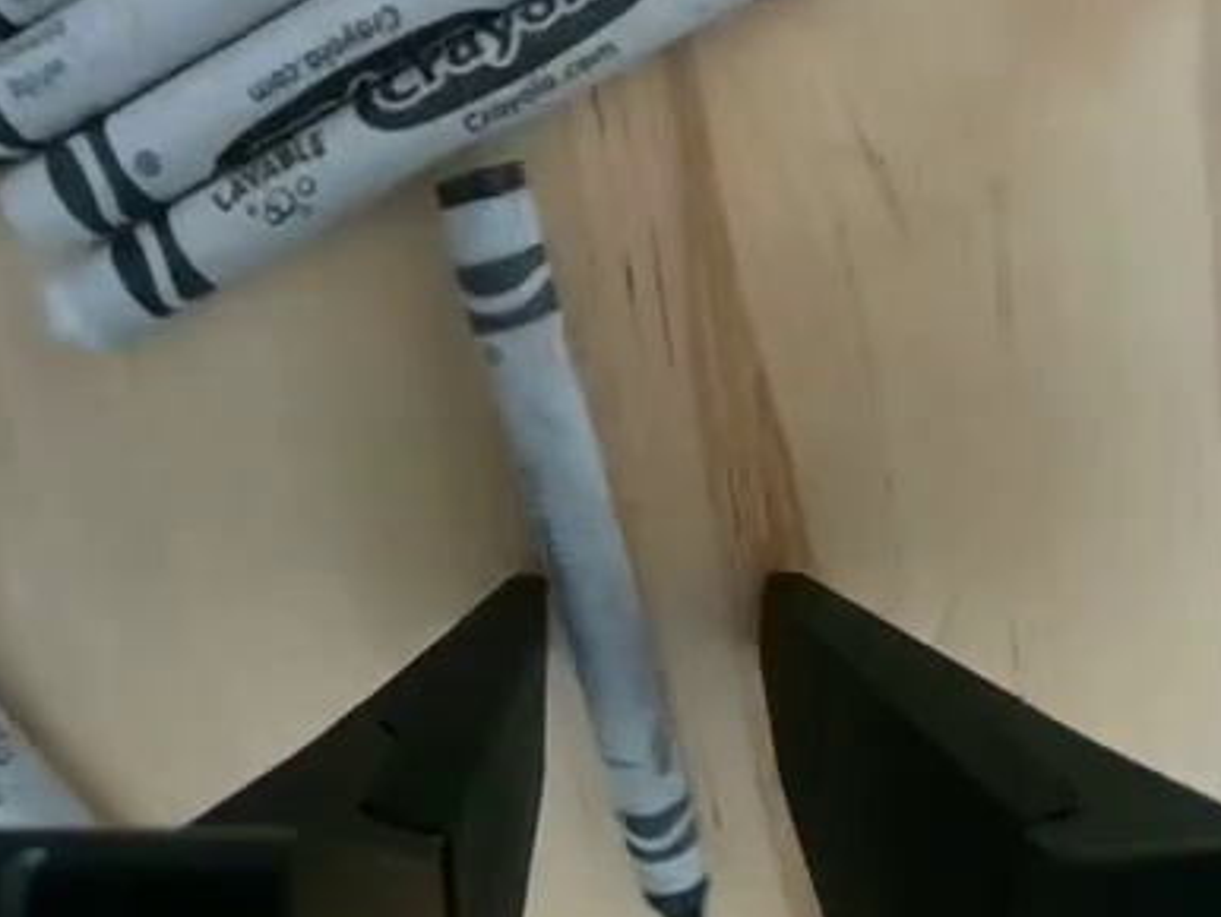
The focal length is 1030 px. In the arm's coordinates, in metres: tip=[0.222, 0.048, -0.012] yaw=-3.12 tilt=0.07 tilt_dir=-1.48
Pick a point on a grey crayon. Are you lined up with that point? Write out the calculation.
Grey crayon: at (488, 197)
Where the gripper would land: (670, 606)
Offset right in the picture ≈ -0.017 m
Offset up in the picture ≈ 0.042 m
Picture right, in the arm's axes = (cos(yaw), sin(yaw)) = (cos(-3.12), sin(-3.12)) = (-1.000, -0.022)
Picture up, in the arm's axes = (-sin(yaw), cos(yaw)) = (0.022, -1.000)
Move = offset right × picture right + offset up × picture up = -0.017 × (-1.000, -0.022) + 0.042 × (0.022, -1.000) = (0.018, -0.042) m
New position = tip + move = (0.222, 0.048) + (0.018, -0.042) = (0.240, 0.006) m
Length of the move = √(0.018² + (-0.042)²) = 0.046 m
Lined up (within 0.02 m)? 0.046 ≥ 0.02, so no
